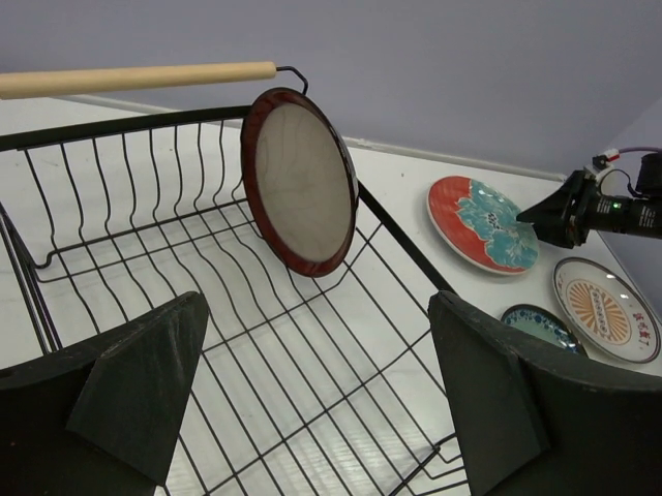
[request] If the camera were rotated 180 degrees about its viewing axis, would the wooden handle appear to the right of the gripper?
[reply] Yes
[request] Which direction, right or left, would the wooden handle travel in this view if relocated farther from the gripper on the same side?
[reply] Left
